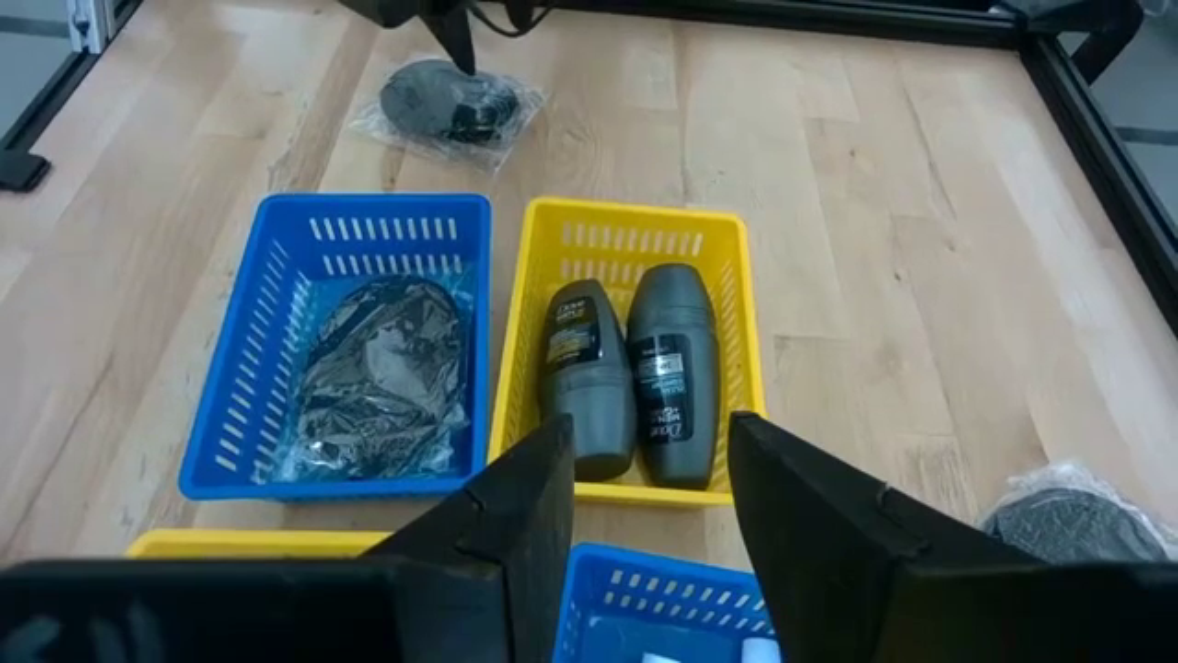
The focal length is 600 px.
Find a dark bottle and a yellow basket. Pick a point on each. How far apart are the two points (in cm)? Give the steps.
Dark bottle: pixel (586, 380), depth ≈ 26.9 cm
Yellow basket: pixel (591, 240), depth ≈ 32.0 cm
Difference in the image plane ≈ 7.1 cm
Depth difference = 32.0 - 26.9 = 5.1 cm
Total distance = sqrt(difference in the image plane^2 + depth difference^2) = sqrt(7.1^2 + 5.1^2) = 8.7 cm
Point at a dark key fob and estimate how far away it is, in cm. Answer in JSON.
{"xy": [23, 166], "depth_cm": 35.6}
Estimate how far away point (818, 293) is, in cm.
36.1
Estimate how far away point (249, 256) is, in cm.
27.6
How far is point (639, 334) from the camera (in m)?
0.296
